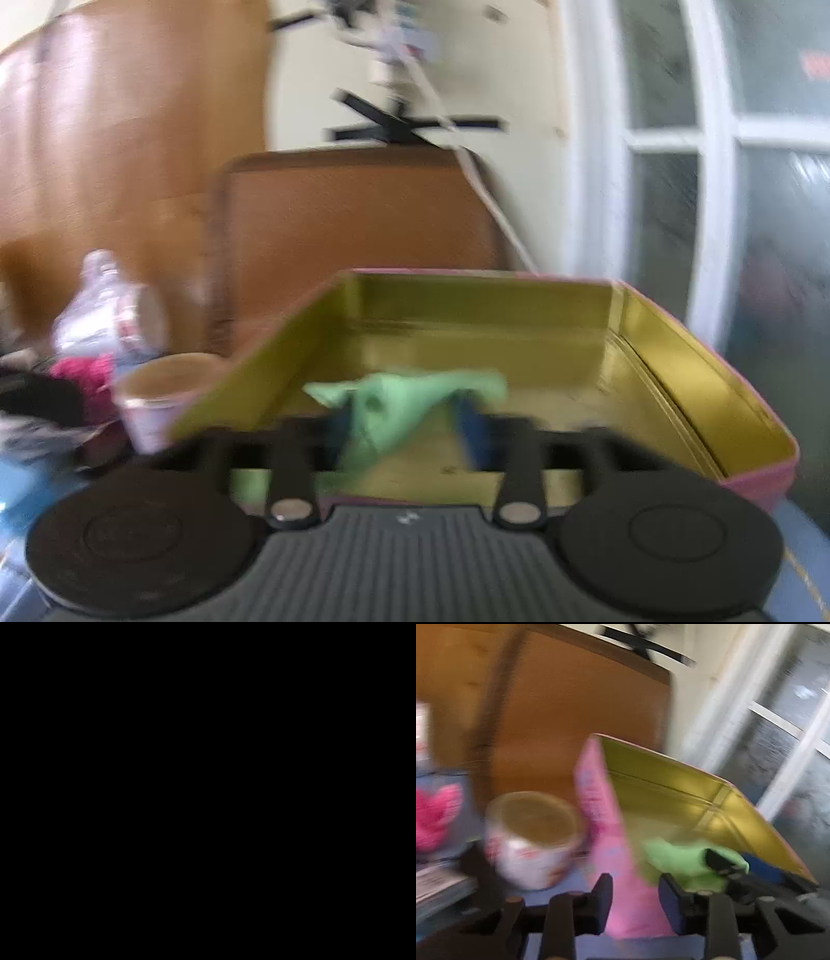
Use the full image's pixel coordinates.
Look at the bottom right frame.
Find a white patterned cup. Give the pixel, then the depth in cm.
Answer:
[534, 838], 22.1 cm

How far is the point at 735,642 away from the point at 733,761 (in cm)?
29.9

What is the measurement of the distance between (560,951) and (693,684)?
0.638 metres

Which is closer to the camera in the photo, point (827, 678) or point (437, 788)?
point (437, 788)

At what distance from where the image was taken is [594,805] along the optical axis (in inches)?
12.53

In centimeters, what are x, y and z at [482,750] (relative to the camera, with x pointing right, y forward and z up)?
(-20.8, 38.1, 6.5)

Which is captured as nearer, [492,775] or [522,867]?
[522,867]

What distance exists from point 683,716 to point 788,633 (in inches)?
13.72

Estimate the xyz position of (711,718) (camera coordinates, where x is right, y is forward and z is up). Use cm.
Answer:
(21.2, 64.6, 17.9)

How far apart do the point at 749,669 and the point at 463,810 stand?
655 mm

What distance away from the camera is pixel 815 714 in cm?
44.9

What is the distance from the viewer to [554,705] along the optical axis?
1.365ft

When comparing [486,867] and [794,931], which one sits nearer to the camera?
[794,931]

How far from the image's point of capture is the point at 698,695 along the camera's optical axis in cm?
63.1

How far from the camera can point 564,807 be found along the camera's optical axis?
0.274 meters

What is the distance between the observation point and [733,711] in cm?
63.7

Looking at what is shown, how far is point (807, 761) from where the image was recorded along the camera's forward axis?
0.467m

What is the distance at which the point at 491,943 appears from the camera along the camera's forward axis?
6.2 centimetres
